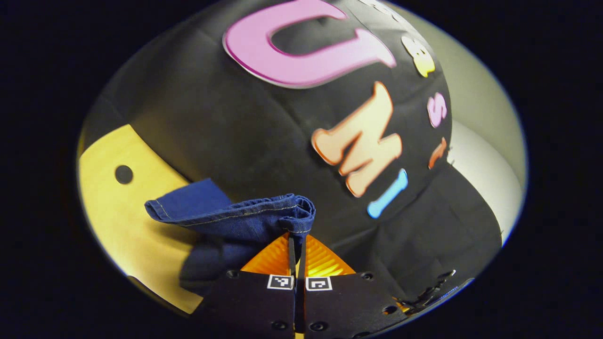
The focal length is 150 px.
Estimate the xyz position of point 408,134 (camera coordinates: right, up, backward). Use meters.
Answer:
(0.353, 0.142, -0.389)

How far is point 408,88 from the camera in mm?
283

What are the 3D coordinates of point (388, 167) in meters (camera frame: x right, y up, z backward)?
(0.306, 0.020, -0.464)

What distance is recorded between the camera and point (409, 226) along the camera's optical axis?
632 millimetres

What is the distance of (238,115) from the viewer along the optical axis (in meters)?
0.246

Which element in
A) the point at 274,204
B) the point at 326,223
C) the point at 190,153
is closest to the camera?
the point at 274,204

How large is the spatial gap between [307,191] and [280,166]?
0.129 metres

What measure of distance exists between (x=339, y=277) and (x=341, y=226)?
2.211ft

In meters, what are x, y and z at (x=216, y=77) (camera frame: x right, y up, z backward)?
(-0.154, 0.194, -0.188)

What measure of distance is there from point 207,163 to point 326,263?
325 mm

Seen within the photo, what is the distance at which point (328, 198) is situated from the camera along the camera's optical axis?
471 millimetres

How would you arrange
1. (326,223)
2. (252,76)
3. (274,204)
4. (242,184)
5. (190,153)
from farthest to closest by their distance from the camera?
(326,223) → (242,184) → (190,153) → (252,76) → (274,204)

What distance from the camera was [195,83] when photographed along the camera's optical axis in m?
0.180

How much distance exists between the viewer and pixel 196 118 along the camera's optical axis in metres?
0.226

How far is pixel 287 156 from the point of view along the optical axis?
32.7 centimetres

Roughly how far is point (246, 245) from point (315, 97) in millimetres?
292

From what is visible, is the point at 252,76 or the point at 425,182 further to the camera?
the point at 425,182

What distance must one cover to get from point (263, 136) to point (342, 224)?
583 mm

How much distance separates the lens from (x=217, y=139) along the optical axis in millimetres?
266

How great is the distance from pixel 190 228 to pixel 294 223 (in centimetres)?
11.2

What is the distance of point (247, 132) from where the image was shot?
0.272m

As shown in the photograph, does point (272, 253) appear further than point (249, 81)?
No

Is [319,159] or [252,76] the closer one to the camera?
[252,76]
